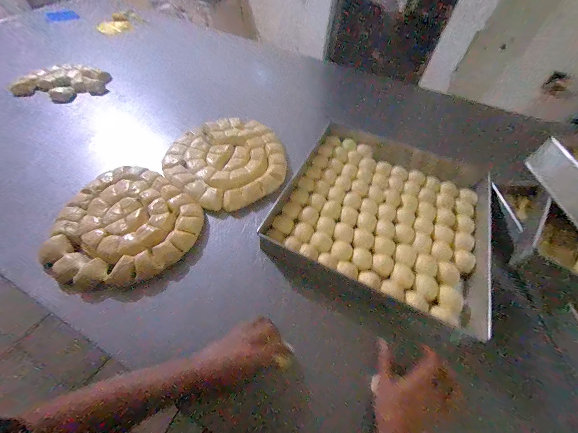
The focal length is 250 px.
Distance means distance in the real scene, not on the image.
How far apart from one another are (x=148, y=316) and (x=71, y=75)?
0.946 meters

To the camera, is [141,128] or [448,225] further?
[141,128]

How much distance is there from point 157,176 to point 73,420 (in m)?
0.449

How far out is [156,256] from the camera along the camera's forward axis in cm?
47.2

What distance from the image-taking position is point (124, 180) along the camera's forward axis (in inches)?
22.51

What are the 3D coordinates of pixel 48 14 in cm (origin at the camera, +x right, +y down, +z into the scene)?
(-93.3, -78.7, 95.6)

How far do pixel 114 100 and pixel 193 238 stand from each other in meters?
0.700

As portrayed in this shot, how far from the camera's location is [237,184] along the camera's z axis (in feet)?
1.904

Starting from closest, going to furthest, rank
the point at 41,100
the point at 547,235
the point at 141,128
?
the point at 547,235
the point at 41,100
the point at 141,128

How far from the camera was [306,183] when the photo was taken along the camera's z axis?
58.2cm

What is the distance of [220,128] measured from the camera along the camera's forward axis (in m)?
0.693

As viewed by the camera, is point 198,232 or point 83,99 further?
point 83,99

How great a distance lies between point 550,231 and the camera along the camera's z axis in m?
0.464

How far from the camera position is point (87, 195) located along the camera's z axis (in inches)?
21.40

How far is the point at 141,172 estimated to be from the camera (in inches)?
23.21

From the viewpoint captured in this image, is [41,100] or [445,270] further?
[41,100]

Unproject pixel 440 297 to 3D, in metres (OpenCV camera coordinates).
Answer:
(0.276, 0.147, 0.446)

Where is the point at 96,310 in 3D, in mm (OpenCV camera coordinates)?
(-329, 162, 420)

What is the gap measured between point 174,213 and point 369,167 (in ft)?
1.568

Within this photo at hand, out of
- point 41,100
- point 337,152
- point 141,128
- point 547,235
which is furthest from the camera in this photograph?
point 141,128

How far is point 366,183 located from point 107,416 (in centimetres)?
60.5

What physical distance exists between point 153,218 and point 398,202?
0.537 meters

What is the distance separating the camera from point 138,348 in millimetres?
411
